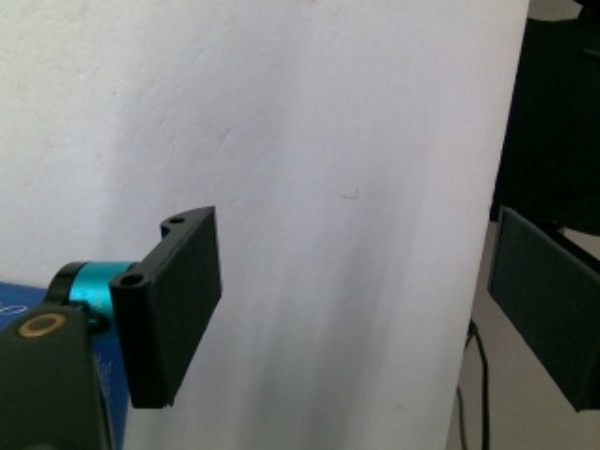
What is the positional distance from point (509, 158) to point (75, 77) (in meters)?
0.281

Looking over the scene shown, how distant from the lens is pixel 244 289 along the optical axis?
17.4 cm

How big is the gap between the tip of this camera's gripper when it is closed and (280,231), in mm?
66

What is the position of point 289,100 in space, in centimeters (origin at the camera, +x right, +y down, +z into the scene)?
(-0.4, -5.1, 16.8)

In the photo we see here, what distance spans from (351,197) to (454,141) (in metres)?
0.049

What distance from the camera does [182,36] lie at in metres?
0.167

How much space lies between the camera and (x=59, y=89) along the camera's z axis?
0.558 ft

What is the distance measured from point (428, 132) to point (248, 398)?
0.138 metres

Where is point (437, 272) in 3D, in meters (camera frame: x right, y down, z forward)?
(0.059, 0.020, 0.171)

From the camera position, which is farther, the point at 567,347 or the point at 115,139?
the point at 115,139

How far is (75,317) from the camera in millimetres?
69

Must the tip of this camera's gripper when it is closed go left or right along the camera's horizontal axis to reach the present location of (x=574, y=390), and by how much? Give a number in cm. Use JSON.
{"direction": "right", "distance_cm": 3.7}

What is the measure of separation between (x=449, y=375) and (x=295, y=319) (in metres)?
0.072

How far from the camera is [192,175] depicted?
171 millimetres

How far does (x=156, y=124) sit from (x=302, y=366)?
11.9cm

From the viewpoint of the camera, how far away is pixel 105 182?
0.567ft

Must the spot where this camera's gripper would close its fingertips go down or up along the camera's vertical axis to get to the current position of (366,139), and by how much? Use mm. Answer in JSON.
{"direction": "up", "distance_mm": 37}

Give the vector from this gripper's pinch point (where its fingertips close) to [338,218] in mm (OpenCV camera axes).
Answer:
(1, -5, 60)

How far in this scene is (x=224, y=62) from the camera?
0.549 feet

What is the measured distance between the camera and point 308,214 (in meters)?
0.171

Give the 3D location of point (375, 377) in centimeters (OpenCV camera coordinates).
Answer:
(3.3, 6.7, 17.6)

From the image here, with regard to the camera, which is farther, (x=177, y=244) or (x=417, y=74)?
(x=417, y=74)

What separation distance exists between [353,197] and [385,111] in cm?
3.8

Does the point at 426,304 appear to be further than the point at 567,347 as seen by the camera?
Yes

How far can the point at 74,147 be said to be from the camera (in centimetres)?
17.2
